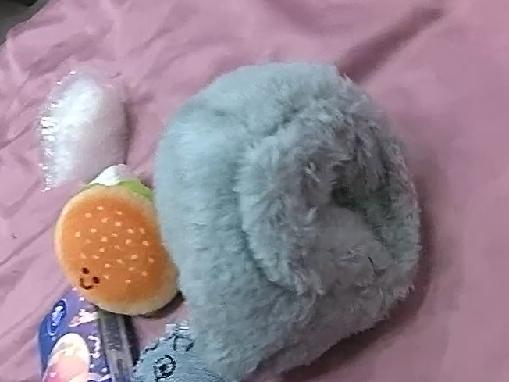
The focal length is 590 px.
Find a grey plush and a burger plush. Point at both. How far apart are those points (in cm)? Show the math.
Grey plush: at (286, 204), depth ~ 14.7 cm
Burger plush: at (108, 246), depth ~ 23.3 cm
Offset across the image ~ 6.6 cm
Depth offset = 23.3 - 14.7 = 8.6 cm
Straight-line distance = sqrt(offset across the image**2 + depth offset**2) = sqrt(6.6**2 + 8.6**2) = 10.8 cm
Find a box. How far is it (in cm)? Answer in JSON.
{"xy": [87, 348], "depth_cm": 24.3}
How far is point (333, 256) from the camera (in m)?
0.156
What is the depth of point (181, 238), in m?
0.166
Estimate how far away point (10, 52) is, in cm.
52.9
